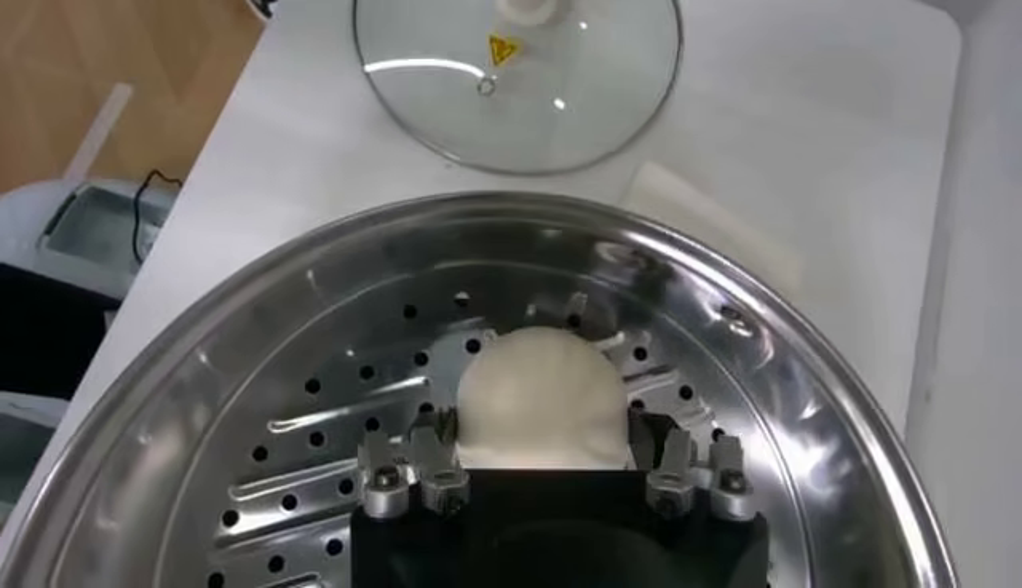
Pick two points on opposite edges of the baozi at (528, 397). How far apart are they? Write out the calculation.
Real size ≈ 7.6 cm
Endpoints: (457, 397), (626, 397)
Size in the image = 626 - 457 = 169 px
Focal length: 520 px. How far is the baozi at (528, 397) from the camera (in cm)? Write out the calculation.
Distance = focal length × real size / size in the image = 520 × 7.6 / 169 = 23.4 cm
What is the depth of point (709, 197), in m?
0.438
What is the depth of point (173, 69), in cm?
119.6
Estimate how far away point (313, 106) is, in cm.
42.6
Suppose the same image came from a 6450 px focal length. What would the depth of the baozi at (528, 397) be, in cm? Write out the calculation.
Distance = focal length × real size / size in the image = 6450 × 7.6 / 169 = 290.1 cm
